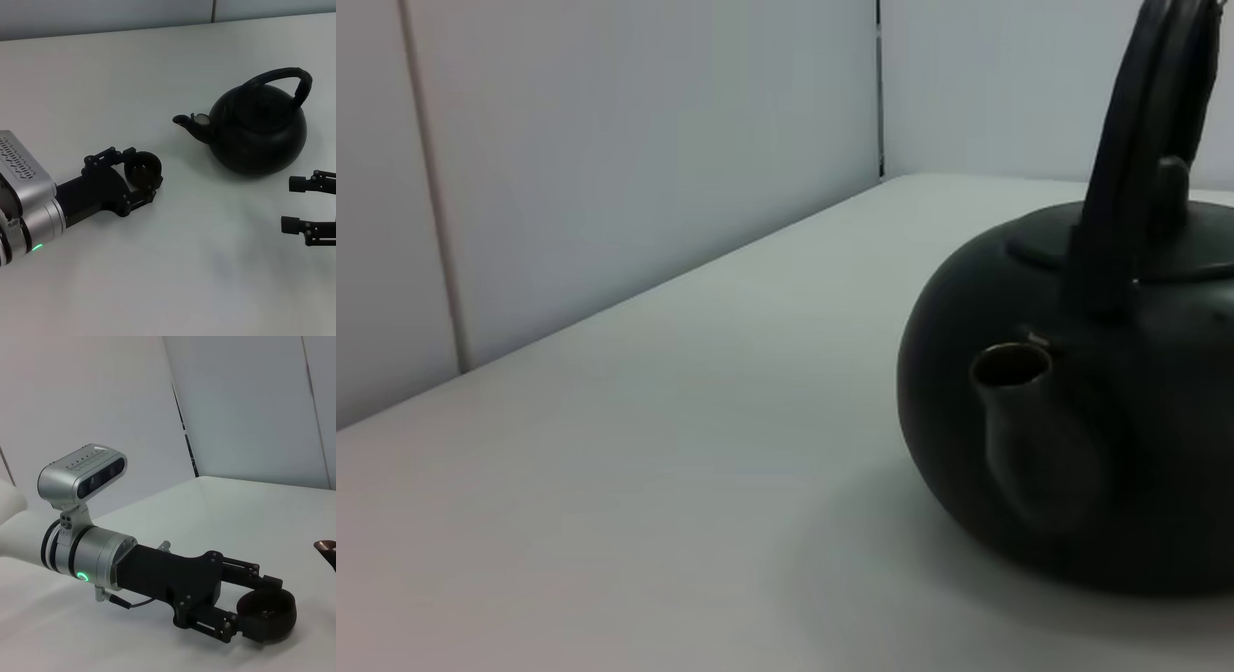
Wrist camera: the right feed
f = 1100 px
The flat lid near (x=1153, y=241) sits 11.1 inches from the camera.
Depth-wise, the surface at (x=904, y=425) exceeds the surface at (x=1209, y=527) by 2.0 inches.
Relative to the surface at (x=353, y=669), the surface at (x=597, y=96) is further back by 9.6 inches.
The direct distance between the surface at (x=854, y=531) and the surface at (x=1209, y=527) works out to 4.2 inches.
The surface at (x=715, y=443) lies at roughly 15.7 inches from the camera.
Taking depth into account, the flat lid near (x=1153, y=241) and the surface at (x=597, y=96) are 12.7 inches apart.
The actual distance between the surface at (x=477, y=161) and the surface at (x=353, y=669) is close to 9.7 inches.
